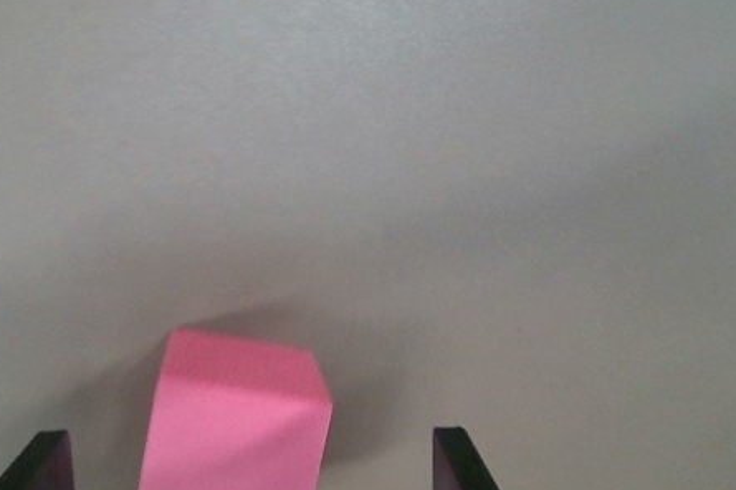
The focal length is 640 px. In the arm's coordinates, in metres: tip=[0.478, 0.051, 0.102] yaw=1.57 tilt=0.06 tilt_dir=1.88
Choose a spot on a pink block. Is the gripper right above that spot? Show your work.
Pink block: at (243, 406)
Spot straight below the gripper: (255, 321)
Offset right in the picture ≈ -0.004 m
Offset up in the picture ≈ -0.013 m
Picture right, in the arm's axes = (cos(yaw), sin(yaw)) = (cos(1.57), sin(1.57)) = (0.001, 1.000)
Picture up, in the arm's axes = (-sin(yaw), cos(yaw)) = (-1.000, 0.001)
Move = offset right · picture right + offset up · picture up = -0.004 · (0.001, 1.000) + (-0.013) · (-1.000, 0.001) = (0.013, -0.004) m
Target = tip + move = (0.478, 0.051) + (0.013, -0.004) = (0.491, 0.047) m
Distance to move = √(0.013² + (-0.004)²) = 0.014 m
Lined up (within 0.02 m)? 0.014 < 0.02, so yes
